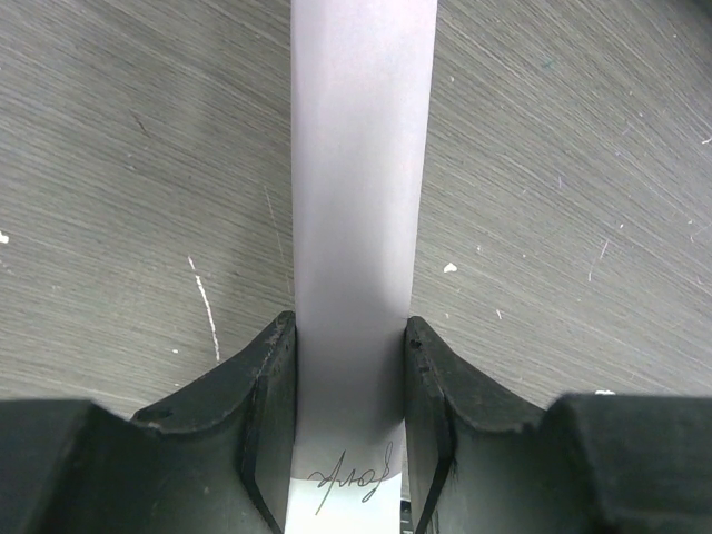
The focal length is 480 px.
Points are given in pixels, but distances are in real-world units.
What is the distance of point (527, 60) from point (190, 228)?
25.5cm

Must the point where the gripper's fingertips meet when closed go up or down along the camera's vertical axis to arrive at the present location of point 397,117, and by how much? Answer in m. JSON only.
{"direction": "up", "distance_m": 0.057}

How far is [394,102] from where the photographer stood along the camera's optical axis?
0.397ft

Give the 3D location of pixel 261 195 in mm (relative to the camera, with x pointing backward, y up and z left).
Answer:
(-294, 44, 57)

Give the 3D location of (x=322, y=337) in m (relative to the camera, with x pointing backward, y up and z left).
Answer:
(-0.128, -0.019, 0.009)

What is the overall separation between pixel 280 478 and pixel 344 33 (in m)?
0.107

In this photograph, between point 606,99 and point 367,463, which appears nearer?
point 367,463

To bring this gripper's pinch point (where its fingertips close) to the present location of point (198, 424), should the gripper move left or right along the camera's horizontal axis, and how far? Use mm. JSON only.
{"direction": "left", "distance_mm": 20}

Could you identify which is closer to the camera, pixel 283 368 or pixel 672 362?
pixel 283 368

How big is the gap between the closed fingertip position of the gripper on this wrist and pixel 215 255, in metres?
0.168

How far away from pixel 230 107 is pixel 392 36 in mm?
179

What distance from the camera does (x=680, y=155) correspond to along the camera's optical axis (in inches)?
16.32

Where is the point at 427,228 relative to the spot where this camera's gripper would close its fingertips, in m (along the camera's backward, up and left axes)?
(-0.193, 0.046, -0.053)

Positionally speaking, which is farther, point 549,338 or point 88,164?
point 549,338

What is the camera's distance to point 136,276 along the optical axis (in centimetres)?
27.9

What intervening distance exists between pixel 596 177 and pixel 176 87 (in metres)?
0.319

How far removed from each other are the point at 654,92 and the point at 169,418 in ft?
1.460

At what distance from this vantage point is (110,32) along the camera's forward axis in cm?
24.4

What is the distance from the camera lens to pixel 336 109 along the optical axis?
120mm

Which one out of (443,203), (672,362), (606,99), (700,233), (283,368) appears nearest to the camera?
(283,368)

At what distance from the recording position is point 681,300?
468 millimetres

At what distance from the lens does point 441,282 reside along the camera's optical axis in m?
0.358

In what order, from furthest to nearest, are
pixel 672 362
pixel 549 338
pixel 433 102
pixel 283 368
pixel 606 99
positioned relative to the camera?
pixel 672 362, pixel 549 338, pixel 606 99, pixel 433 102, pixel 283 368

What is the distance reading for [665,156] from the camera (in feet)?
1.340

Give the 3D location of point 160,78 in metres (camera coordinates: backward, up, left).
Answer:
(-0.257, 0.101, 0.105)

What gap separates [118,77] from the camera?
0.821ft

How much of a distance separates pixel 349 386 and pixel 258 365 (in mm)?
34
